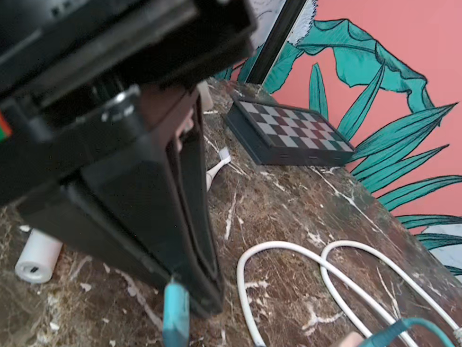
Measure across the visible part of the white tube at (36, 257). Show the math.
Physical size ≈ 2.4 cm
Edge pixels: (22, 251), (54, 266)
Size in the image = √((54 − 22)² + (266 − 251)²) = 35 px
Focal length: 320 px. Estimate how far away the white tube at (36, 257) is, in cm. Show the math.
Depth = focal length × physical size / size in the image = 320 × 2.4 / 35 = 21.9 cm
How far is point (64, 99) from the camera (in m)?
0.08
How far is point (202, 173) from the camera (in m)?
0.12
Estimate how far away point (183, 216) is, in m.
0.09
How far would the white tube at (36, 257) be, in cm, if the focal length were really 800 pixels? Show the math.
Depth = focal length × physical size / size in the image = 800 × 2.4 / 35 = 54.9 cm
